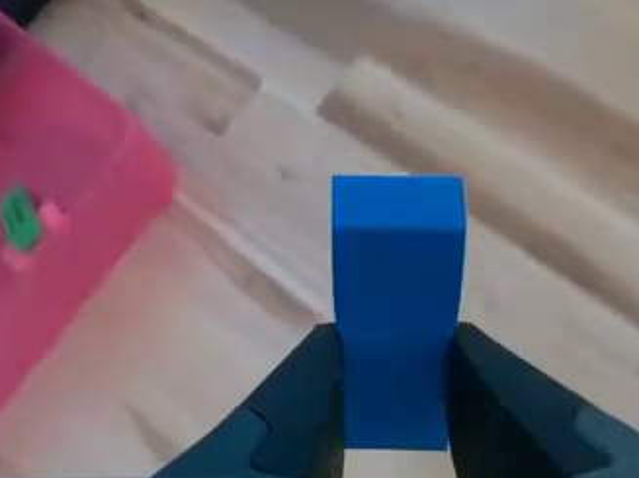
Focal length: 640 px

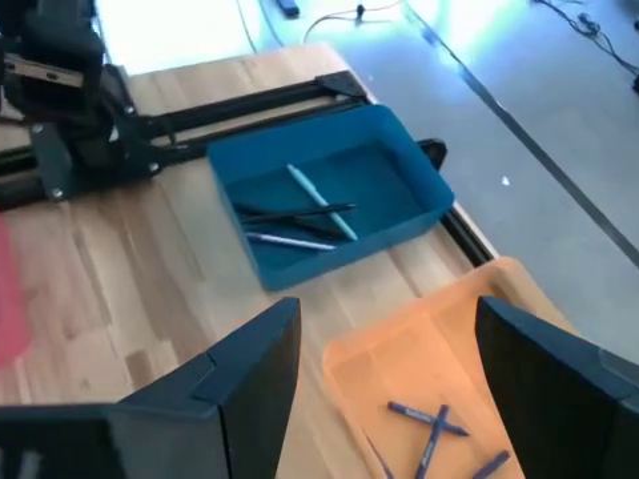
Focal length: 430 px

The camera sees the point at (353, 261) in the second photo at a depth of 21 in.
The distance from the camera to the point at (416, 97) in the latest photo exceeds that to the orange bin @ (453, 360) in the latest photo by 64 in.
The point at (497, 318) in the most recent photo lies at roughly 4 in from the camera.
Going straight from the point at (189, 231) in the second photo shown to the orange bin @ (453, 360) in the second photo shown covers 13 in.
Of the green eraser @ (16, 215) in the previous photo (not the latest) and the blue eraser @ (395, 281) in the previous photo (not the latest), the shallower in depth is the blue eraser.
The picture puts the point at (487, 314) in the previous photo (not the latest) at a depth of 12 in.
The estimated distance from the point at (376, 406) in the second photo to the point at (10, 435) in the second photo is 17 in.
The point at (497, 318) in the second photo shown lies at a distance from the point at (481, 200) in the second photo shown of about 71 in.
